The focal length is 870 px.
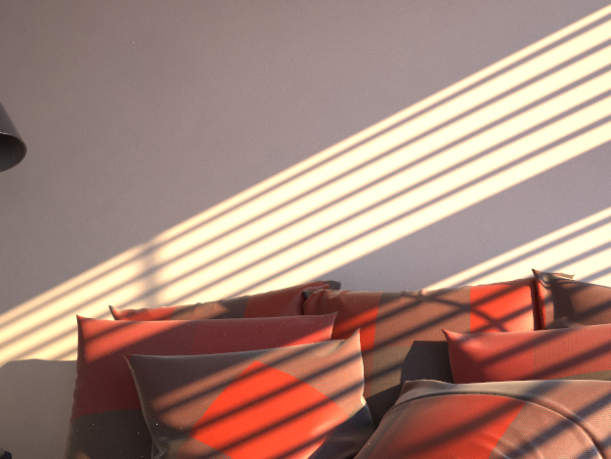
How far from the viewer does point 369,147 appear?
272 centimetres

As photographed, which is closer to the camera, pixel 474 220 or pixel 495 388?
pixel 495 388

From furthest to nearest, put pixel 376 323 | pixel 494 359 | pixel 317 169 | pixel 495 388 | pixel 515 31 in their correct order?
pixel 317 169
pixel 515 31
pixel 376 323
pixel 494 359
pixel 495 388

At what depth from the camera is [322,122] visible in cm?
277

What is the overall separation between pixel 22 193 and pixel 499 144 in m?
1.70

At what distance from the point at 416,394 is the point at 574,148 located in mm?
992

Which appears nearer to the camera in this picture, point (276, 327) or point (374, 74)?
point (276, 327)

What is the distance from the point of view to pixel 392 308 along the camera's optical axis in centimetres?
238

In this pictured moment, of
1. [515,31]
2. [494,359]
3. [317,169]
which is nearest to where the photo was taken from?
[494,359]

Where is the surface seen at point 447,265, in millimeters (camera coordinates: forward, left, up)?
(2639, -432, -110)

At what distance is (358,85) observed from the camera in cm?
273

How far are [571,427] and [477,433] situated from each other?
18 centimetres

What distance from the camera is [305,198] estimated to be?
2789mm

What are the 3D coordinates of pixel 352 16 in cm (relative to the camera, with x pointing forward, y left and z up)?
(274, -15, 67)

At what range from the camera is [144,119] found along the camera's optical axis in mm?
2982

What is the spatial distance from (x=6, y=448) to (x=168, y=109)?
1383 millimetres

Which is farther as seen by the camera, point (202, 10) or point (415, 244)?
point (202, 10)

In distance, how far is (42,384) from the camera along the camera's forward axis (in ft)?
10.2

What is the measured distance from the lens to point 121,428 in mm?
2179

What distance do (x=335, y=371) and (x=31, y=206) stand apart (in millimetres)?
1514

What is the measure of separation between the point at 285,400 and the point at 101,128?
1.42 m

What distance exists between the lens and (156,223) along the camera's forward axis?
2965 millimetres

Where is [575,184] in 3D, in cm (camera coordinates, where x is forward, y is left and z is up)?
(252, -78, 13)
